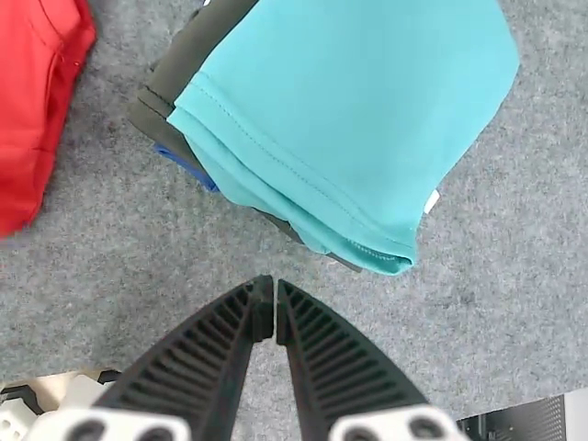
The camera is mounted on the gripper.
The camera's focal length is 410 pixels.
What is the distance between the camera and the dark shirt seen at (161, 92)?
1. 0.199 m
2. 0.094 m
1.

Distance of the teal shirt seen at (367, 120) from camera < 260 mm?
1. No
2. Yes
2.

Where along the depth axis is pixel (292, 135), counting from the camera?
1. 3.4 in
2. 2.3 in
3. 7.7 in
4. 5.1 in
3.

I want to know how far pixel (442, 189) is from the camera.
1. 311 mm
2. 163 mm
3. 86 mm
1.

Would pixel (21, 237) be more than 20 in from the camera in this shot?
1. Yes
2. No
2.

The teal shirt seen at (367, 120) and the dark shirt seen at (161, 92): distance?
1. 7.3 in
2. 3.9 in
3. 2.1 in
2.

